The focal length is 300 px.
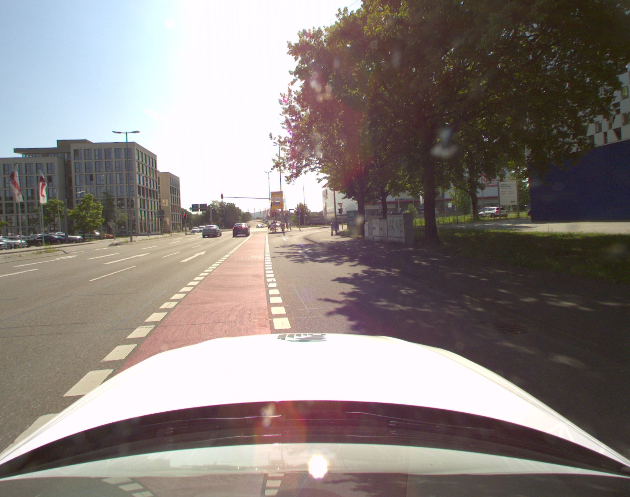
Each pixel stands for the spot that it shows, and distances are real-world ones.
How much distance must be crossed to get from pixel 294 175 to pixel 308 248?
9402 millimetres

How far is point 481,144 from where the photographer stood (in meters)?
15.0

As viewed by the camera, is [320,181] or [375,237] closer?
[375,237]

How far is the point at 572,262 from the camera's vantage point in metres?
7.79

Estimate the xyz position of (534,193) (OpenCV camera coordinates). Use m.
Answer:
(17.44, -4.42, 24.62)

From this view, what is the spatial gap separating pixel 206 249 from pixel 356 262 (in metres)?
11.1

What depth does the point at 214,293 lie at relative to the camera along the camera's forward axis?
6.62m

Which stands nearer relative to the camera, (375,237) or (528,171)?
(528,171)

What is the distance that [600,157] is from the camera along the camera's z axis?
1969 centimetres

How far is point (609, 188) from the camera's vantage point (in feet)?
64.0

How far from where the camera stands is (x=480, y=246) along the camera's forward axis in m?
11.9

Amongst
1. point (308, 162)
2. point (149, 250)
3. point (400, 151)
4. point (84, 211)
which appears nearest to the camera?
point (400, 151)

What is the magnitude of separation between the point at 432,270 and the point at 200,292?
6.04m

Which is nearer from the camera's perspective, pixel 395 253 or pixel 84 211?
pixel 395 253

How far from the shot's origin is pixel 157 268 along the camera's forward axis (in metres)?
10.1

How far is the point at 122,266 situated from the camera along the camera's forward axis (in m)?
11.0

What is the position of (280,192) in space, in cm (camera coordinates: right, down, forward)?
(-565, -887, 4600)

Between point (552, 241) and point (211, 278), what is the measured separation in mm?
12304

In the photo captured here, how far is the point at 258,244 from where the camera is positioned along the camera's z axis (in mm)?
22165

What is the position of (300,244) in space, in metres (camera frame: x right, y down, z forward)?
(-1.18, -0.34, 21.38)

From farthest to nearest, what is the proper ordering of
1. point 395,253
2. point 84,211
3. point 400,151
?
1. point 84,211
2. point 400,151
3. point 395,253

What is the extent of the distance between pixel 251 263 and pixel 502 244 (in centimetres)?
964

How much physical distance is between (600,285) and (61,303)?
10517 millimetres
